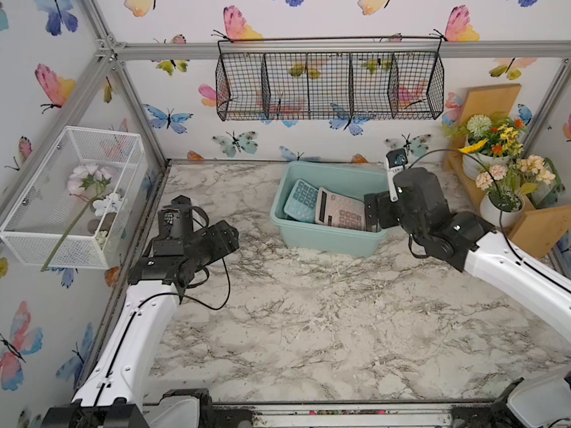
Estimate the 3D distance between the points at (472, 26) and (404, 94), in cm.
22.7
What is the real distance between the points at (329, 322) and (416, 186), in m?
0.47
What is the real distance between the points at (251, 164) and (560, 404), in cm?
99.3
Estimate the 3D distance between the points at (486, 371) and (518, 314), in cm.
17.0
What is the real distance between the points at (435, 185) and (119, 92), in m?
0.89
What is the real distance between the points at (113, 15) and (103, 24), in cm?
3.1
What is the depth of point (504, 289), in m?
0.52
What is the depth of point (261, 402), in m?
0.79
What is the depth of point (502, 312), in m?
0.91
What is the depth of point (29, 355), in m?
0.72
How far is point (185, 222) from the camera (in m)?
0.64
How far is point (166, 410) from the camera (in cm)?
57.9
